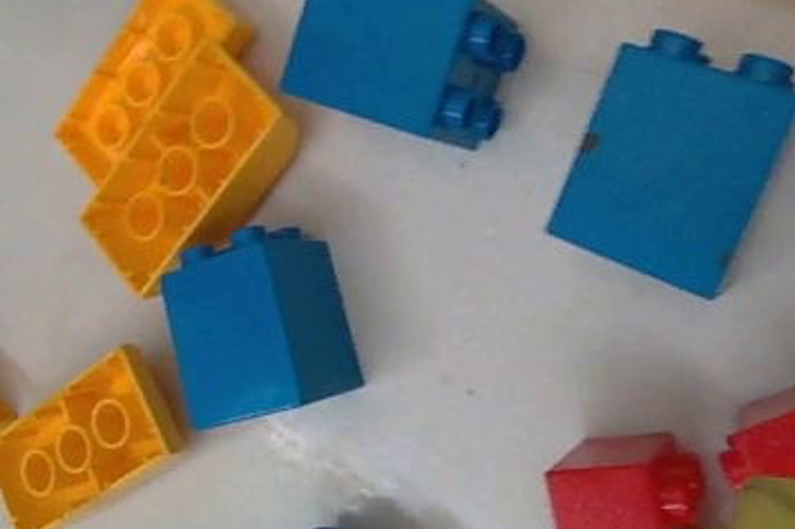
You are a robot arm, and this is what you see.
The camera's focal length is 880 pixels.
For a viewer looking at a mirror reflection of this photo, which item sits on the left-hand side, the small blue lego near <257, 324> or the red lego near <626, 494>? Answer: the red lego
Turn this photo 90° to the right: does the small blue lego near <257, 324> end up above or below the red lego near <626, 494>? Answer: above
